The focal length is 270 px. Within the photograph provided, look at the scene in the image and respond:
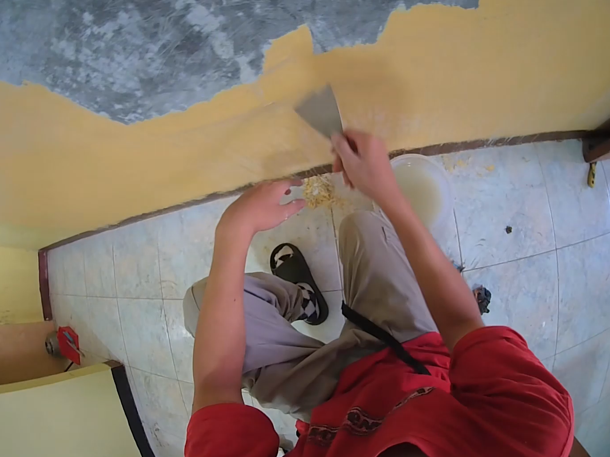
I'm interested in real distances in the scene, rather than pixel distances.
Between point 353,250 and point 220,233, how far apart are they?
1.081 feet

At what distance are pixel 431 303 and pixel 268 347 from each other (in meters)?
0.273

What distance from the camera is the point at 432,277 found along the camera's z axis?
362 millimetres

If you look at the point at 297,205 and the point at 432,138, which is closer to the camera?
the point at 297,205

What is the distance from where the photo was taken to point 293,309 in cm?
67.2

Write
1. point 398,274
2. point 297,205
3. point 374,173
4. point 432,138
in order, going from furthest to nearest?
point 432,138
point 398,274
point 297,205
point 374,173

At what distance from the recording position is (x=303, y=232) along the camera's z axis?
3.035 feet

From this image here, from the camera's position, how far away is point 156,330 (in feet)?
3.708

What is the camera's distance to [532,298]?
67.5cm

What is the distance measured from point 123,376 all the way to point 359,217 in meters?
1.633

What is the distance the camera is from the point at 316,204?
0.915 metres

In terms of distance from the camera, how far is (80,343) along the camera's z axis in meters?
1.447

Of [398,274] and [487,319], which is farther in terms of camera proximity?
[487,319]

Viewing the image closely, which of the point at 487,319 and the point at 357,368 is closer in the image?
the point at 357,368

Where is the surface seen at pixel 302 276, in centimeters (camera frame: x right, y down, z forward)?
(-0.8, 15.6, 87.7)

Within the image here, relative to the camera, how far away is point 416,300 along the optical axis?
501 mm

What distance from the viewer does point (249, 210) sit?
1.217 feet

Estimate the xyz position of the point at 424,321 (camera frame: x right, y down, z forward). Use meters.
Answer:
(0.239, 0.185, 0.485)

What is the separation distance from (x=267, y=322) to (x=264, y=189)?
0.230m

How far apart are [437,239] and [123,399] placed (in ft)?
6.019

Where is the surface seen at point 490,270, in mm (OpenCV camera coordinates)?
(607, 137, 736)

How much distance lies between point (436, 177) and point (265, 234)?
59.2cm

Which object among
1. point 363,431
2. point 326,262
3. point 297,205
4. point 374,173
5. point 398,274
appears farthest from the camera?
point 326,262
